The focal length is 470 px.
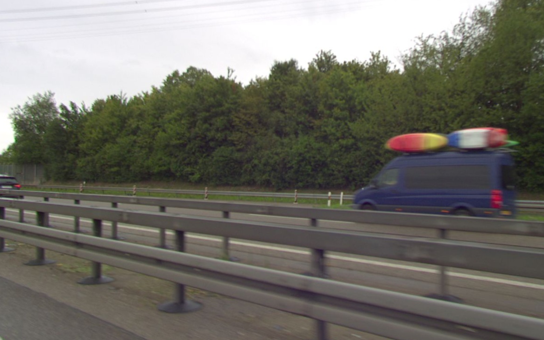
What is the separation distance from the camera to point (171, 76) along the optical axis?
74268 millimetres

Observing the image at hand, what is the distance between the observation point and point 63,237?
1189 cm

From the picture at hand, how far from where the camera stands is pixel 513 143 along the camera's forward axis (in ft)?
45.8

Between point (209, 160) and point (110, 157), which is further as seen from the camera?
point (110, 157)

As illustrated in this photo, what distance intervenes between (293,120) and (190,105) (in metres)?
14.0

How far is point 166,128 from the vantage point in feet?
171

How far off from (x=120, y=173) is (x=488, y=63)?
44362mm

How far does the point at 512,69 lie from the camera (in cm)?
3099

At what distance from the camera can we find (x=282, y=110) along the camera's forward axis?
5002 cm

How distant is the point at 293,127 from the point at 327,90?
5.14m

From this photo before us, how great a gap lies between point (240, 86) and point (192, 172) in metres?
14.2

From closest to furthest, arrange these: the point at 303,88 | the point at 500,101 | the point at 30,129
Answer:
the point at 500,101, the point at 303,88, the point at 30,129

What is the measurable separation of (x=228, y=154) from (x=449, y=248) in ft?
126

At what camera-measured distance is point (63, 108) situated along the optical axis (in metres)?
66.6

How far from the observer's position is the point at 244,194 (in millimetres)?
46678

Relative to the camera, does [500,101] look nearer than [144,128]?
Yes

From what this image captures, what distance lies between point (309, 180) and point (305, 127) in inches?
233

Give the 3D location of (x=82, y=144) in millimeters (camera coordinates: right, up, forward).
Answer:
(-25920, 3500, 65372)

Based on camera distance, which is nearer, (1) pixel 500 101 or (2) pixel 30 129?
(1) pixel 500 101

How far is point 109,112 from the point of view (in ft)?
229

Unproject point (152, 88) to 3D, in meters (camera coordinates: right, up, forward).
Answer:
(-17.90, 11.94, 71.00)

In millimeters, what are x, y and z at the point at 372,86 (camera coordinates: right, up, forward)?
(9662, 7780, 44011)

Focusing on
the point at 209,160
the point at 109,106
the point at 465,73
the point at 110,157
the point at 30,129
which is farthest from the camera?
the point at 30,129
